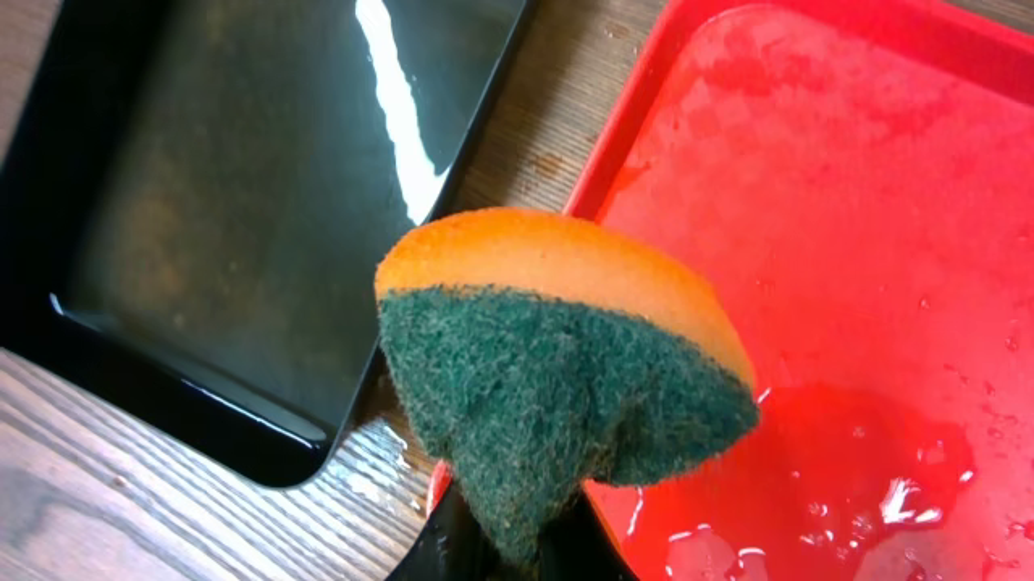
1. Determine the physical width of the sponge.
~1.8 inches.
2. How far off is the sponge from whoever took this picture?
~2.6 inches.
